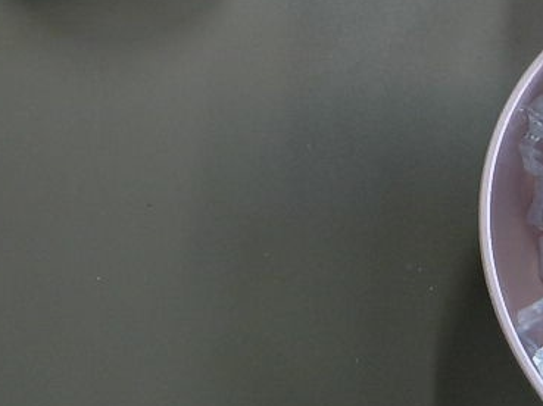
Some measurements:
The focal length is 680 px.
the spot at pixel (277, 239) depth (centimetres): 34.3
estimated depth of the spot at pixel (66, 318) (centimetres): 34.8
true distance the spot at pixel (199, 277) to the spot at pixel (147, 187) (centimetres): 5.5
